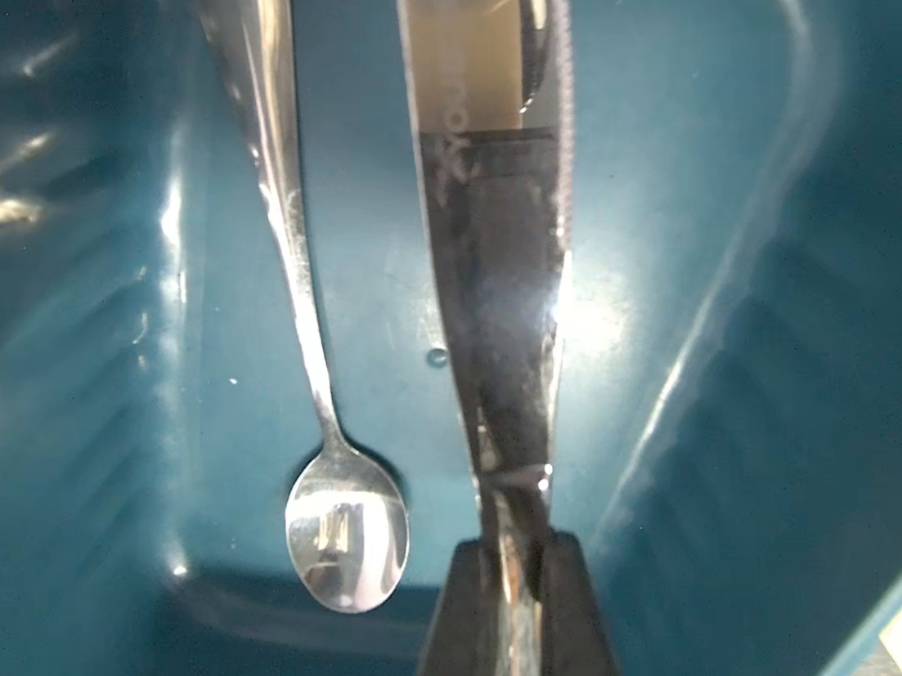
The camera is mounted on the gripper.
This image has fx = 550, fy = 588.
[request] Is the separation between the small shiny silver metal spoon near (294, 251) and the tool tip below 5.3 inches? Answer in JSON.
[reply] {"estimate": true}
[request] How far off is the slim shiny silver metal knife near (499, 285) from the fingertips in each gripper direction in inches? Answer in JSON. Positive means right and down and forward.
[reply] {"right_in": 0.0, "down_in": -2.2, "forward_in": -0.2}
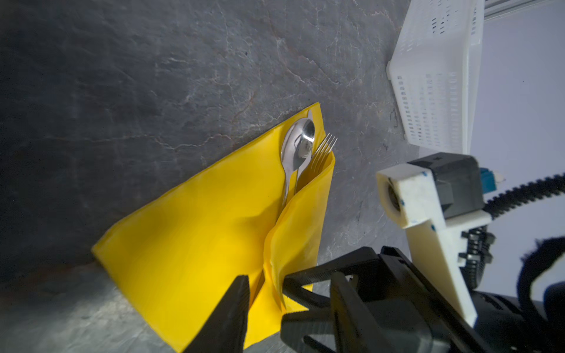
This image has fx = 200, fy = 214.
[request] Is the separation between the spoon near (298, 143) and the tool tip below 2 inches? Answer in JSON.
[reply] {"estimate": false}
